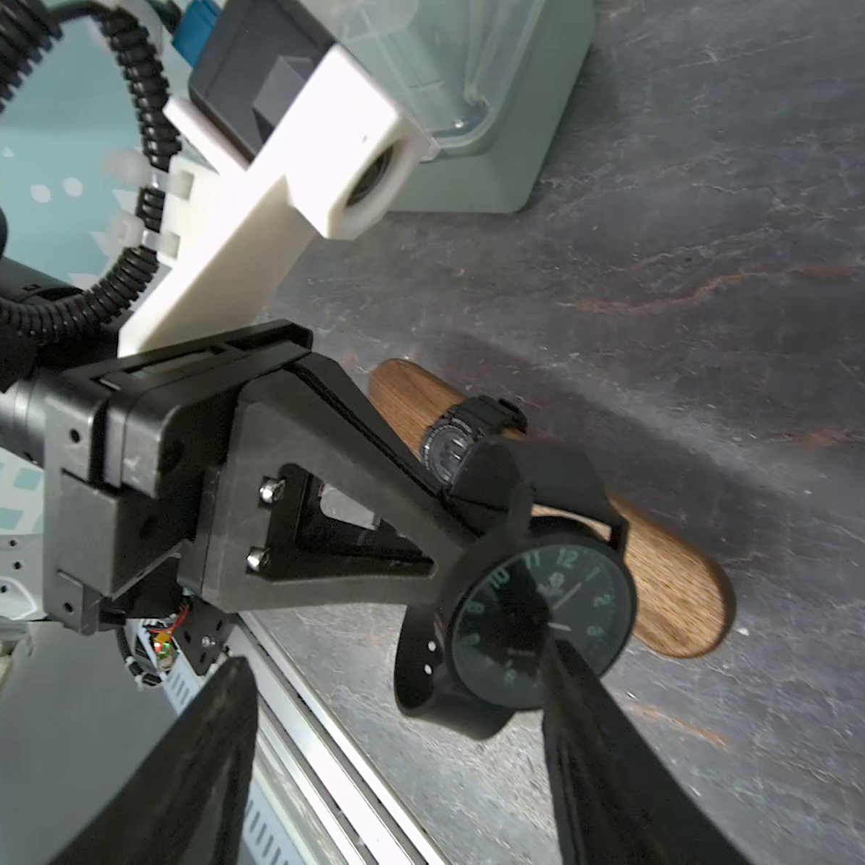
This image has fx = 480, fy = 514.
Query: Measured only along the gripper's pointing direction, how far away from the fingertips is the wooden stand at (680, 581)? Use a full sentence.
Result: Depth-wise, along the approach, the wooden stand at (680, 581) lies in front of the fingers by 10.9 cm.
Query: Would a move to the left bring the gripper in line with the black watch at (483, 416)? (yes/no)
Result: no
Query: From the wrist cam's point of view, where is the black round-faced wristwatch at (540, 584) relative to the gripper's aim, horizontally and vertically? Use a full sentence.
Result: The planar move that aligns the end effector with the black round-faced wristwatch at (540, 584) is 3.1 cm to the right and 1.4 cm up.
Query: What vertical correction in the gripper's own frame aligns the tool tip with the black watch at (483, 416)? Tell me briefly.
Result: It's 4.3 cm down in the gripper's frame.
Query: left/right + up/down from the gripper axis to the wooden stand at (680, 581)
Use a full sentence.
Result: It's 13.5 cm to the right and 7.6 cm down in the gripper's frame.
